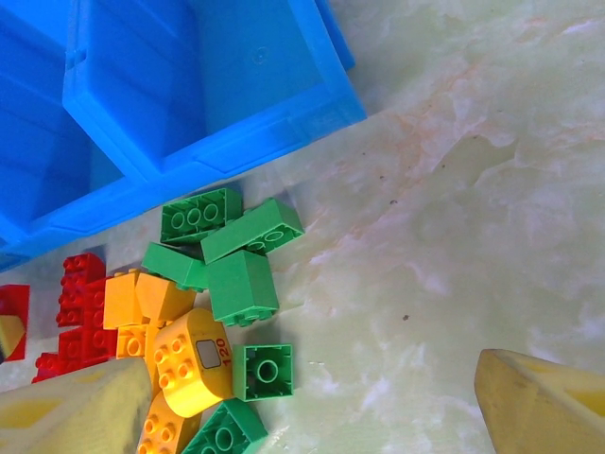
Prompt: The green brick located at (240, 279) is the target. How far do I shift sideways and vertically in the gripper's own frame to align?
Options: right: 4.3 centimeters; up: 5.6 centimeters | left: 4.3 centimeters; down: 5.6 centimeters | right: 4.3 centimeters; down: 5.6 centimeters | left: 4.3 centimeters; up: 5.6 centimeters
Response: left: 4.3 centimeters; down: 5.6 centimeters

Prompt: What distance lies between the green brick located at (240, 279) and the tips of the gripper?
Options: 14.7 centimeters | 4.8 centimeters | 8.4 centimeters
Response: 14.7 centimeters

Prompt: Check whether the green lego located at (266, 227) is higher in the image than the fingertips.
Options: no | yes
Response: yes

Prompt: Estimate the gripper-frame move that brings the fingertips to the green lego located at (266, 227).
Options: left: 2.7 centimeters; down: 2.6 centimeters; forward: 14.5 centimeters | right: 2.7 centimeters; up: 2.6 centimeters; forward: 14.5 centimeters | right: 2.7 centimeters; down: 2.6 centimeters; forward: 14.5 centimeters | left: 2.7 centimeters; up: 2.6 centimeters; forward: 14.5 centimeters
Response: left: 2.7 centimeters; down: 2.6 centimeters; forward: 14.5 centimeters

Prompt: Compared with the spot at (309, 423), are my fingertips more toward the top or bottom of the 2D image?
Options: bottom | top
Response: top

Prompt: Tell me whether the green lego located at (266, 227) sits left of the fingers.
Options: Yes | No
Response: Yes

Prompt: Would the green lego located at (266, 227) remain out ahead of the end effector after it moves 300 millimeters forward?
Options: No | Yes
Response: No

